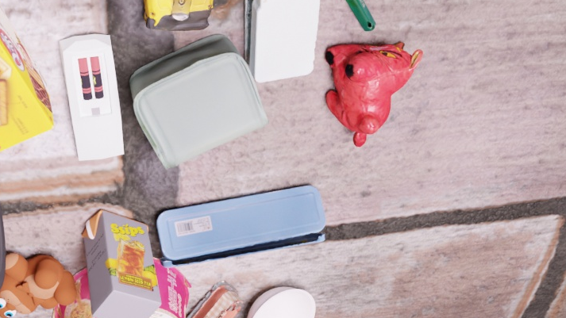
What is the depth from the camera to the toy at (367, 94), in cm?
80.2
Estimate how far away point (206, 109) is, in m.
0.712
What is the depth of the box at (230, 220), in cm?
90.4
